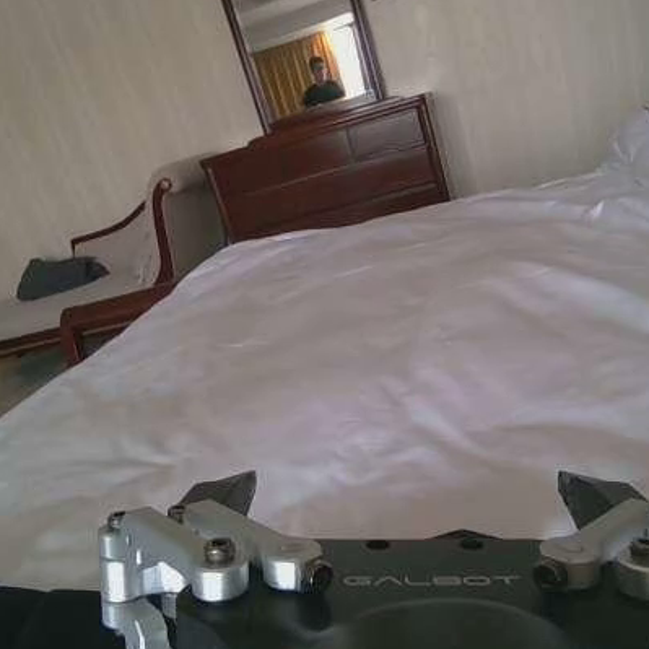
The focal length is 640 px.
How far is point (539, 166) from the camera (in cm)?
339.6
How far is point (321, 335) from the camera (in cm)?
88.1
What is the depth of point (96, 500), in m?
0.625
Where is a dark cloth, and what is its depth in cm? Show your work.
Location: (47, 277)
Opposite edges: (18, 284), (96, 261)
Size in the image = sqrt((96 - 18)^2 + (284 - 261)^2) = 81 px
Physical size ≈ 44.7 cm
Depth = focal length * physical size / size in the image = 640 * 44.7 / 81 = 353.2 cm
